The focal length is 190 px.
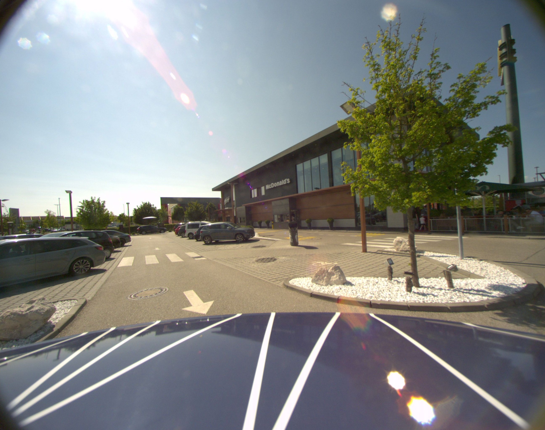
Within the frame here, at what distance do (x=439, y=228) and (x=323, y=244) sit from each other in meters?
8.10

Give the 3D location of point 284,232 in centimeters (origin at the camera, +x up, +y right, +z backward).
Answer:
(-171, 126, -2153)

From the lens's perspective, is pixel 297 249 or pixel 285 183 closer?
pixel 297 249

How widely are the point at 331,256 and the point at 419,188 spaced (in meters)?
4.95

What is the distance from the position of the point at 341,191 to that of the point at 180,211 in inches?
2613

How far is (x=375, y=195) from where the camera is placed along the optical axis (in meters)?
3.81

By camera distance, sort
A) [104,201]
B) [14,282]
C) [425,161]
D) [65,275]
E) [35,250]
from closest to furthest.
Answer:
[425,161] → [14,282] → [35,250] → [65,275] → [104,201]

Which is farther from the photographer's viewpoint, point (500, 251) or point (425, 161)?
point (500, 251)

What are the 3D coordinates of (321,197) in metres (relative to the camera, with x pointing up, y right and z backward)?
(2.10, 5.05, -20.19)

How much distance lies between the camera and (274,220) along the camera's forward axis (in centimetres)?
2951

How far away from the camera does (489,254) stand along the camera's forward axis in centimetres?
663

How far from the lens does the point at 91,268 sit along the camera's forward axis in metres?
7.11

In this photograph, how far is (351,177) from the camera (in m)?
3.79

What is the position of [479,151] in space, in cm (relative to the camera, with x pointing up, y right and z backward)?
(113, 354, -329)

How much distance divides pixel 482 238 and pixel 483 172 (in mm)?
10212

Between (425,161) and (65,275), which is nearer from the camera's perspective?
(425,161)

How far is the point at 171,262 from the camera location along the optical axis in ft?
30.0

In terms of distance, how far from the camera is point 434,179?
343 centimetres

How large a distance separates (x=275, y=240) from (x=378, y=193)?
451 inches

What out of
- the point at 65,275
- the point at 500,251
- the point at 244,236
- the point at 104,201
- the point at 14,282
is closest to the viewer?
the point at 14,282

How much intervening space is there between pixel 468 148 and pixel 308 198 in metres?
18.6

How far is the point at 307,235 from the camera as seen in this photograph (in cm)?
1713

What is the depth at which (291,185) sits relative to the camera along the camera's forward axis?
953 inches
